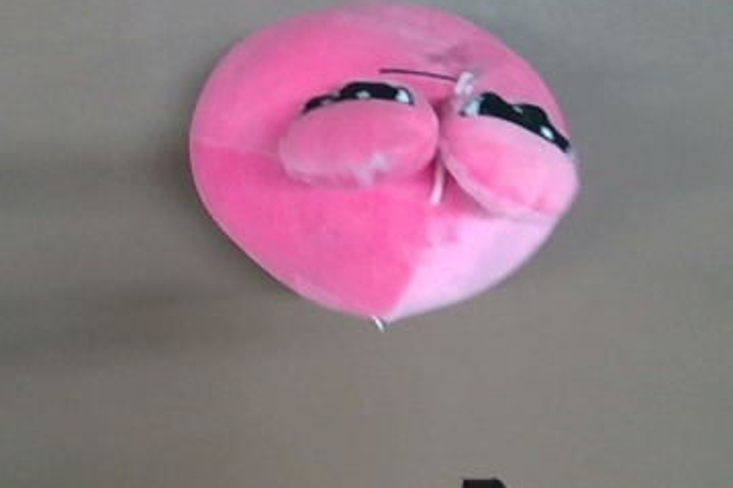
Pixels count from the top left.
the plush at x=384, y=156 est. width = 166 millimetres
